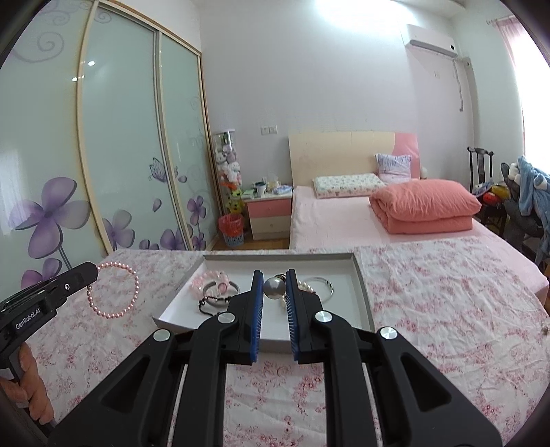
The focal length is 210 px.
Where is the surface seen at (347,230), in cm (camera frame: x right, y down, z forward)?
(44.0, 4.6, 124.1)

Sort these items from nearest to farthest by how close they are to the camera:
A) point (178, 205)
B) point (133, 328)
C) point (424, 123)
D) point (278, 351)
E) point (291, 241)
point (278, 351), point (133, 328), point (291, 241), point (178, 205), point (424, 123)

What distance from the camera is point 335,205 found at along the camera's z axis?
64.67 inches

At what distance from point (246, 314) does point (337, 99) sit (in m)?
2.402

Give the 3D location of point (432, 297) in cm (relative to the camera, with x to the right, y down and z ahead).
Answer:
(27.5, 12.9, 27.6)

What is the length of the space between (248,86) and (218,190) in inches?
49.76

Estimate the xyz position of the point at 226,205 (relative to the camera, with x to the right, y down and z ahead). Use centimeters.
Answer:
(-53.6, -19.7, 233.8)

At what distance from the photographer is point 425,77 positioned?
1610 mm

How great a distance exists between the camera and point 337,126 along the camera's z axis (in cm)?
204.4

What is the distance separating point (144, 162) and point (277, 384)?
152.1cm

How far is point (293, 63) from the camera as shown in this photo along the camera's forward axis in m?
1.829

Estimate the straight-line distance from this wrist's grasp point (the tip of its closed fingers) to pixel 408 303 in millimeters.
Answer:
285

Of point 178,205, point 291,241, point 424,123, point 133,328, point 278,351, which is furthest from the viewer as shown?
point 424,123

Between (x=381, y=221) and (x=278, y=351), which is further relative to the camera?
(x=381, y=221)

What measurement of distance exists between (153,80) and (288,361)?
75.01 inches

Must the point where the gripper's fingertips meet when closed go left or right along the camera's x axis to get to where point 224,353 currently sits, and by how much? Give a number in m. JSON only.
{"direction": "left", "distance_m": 0.017}

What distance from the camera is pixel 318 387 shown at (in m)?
0.190

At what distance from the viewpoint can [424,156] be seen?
199.3 centimetres

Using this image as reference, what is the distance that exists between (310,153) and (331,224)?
1.076 meters

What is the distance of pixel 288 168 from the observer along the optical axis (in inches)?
89.71

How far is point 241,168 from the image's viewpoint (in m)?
2.339

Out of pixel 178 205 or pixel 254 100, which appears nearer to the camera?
pixel 178 205

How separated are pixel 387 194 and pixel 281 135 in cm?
139.2

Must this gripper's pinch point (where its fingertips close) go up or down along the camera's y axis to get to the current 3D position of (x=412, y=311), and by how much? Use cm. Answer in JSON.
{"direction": "down", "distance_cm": 10.3}

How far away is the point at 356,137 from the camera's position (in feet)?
6.576

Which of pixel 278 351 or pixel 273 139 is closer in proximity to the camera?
pixel 278 351

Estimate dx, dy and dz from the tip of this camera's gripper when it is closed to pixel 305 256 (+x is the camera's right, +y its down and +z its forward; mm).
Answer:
(60, 30, 292)
